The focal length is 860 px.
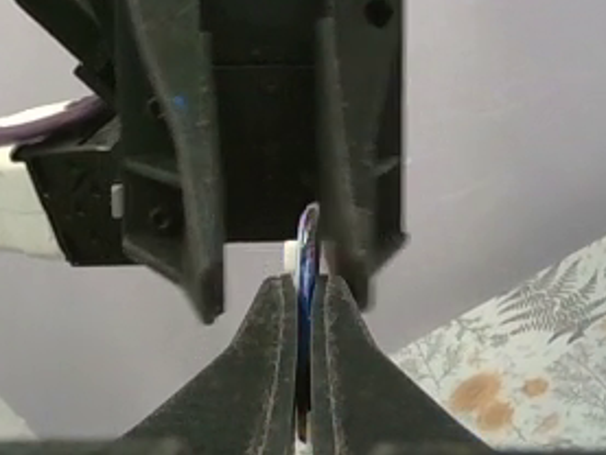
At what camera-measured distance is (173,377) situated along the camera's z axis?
906mm

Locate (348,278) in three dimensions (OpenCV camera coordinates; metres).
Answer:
(0.009, 0.010, 0.172)

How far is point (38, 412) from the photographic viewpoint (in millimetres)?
912

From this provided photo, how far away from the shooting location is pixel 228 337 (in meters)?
0.89

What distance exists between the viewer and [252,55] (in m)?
0.23

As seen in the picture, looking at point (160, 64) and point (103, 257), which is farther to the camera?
point (103, 257)

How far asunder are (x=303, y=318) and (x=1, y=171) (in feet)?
0.94

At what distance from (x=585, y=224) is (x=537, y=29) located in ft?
0.67

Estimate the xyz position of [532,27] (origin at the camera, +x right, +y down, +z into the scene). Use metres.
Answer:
(0.212, -0.185, 0.782)

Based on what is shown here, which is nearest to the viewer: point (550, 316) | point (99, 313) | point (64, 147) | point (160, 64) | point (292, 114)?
point (160, 64)

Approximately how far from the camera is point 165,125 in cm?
22.9

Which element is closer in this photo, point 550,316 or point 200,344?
point 550,316

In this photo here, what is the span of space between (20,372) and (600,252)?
1.922 ft

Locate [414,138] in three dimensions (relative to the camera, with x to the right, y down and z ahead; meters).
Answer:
(0.107, -0.085, 0.818)

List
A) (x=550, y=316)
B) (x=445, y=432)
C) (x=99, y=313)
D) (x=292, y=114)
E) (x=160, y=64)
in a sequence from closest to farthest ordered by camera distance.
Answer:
(x=445, y=432) → (x=160, y=64) → (x=292, y=114) → (x=550, y=316) → (x=99, y=313)

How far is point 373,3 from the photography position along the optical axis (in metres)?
0.22

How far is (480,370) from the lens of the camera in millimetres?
737

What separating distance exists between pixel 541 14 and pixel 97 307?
0.52 metres

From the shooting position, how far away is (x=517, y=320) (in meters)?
0.76

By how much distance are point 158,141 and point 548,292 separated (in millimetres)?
609

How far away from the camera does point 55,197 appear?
0.37 metres

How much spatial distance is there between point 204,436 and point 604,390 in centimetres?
60.6

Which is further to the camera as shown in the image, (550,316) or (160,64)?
(550,316)
